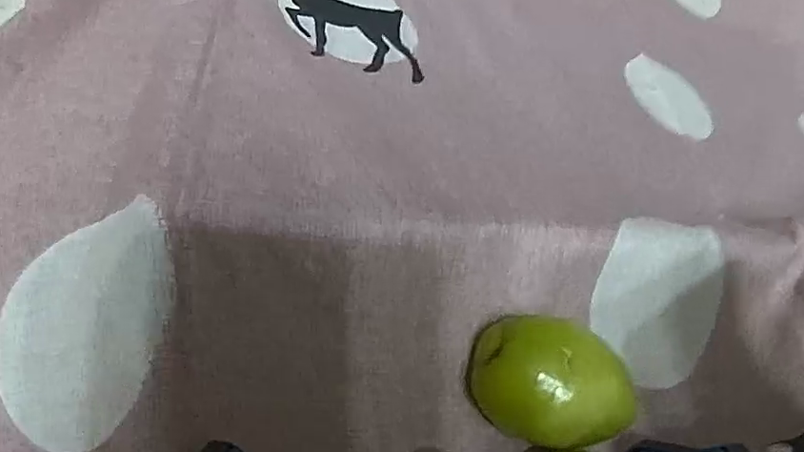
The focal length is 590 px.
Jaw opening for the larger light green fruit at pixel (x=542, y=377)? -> ~3.5 centimeters.
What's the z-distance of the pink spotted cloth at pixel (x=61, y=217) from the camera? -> ~13.8 centimeters.
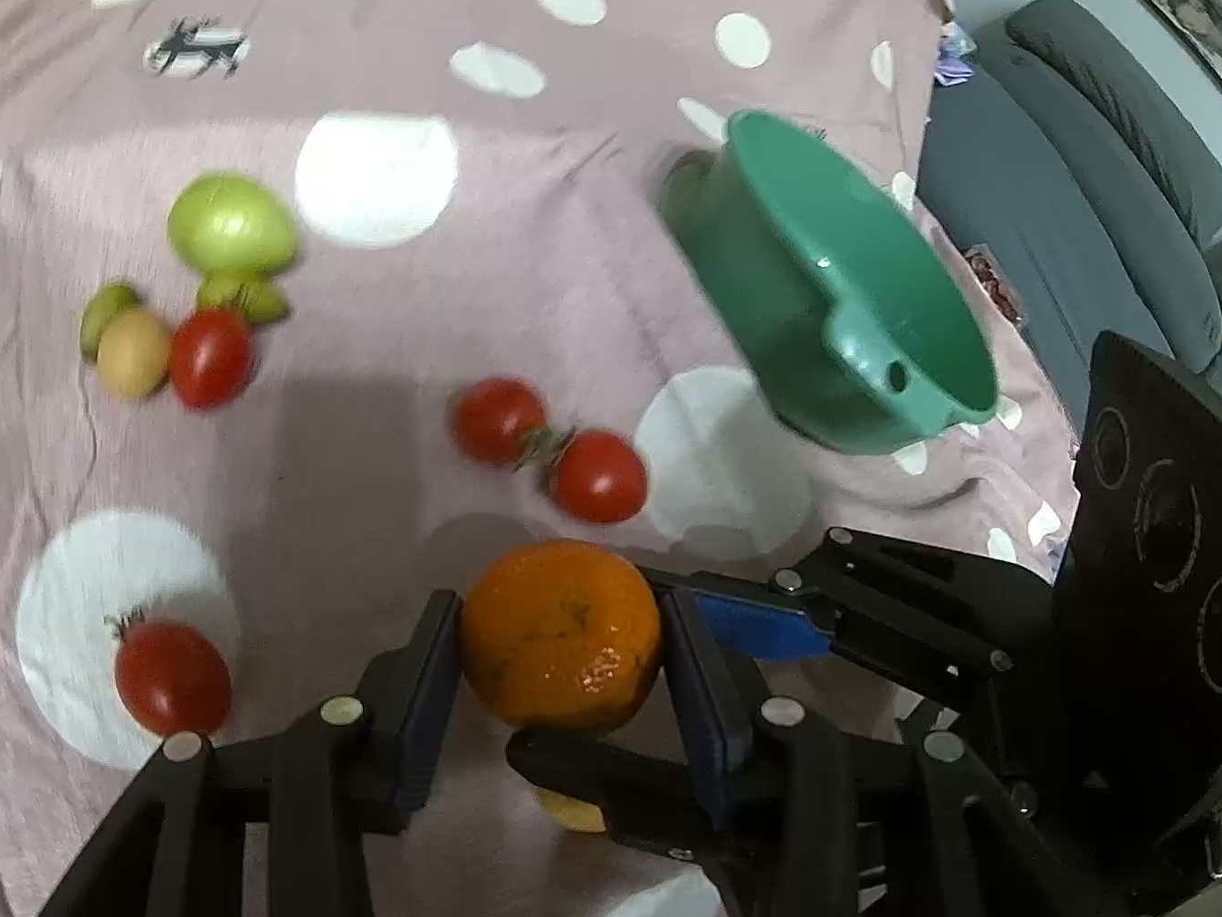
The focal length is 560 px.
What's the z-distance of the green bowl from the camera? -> ~17.8 centimeters.
